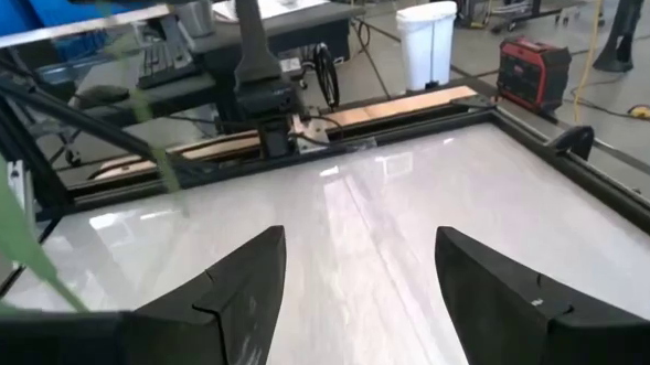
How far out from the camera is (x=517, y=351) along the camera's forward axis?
66 millimetres

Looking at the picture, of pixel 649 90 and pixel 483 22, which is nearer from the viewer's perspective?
pixel 649 90

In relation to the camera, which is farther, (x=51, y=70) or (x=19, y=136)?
(x=51, y=70)

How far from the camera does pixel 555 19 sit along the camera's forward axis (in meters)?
4.219

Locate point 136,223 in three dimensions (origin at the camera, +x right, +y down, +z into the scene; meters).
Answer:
(-0.279, 0.060, 0.527)

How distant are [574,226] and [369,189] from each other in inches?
9.72

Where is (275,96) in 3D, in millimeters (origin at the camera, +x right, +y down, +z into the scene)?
(-73, -128, 529)

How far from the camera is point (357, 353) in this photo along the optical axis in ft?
1.006

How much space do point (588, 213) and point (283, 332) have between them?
0.362 metres

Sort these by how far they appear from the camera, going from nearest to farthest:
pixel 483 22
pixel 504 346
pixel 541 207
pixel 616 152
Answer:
1. pixel 504 346
2. pixel 541 207
3. pixel 616 152
4. pixel 483 22

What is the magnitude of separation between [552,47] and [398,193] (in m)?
2.490

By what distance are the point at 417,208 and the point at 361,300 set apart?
0.506 ft

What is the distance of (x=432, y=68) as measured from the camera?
10.228 ft

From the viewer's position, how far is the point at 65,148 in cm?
278.7

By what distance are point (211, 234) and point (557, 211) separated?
0.430 metres

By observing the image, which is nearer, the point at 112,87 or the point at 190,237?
the point at 190,237

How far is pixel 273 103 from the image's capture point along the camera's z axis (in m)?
0.534

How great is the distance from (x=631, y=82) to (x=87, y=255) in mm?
3541

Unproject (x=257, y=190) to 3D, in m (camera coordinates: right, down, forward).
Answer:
(-0.103, 0.012, 0.549)

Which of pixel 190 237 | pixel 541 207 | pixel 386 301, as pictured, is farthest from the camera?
pixel 190 237

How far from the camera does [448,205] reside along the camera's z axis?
0.448m

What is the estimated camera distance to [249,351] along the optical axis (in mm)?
72

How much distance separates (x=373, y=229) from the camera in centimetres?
43.4
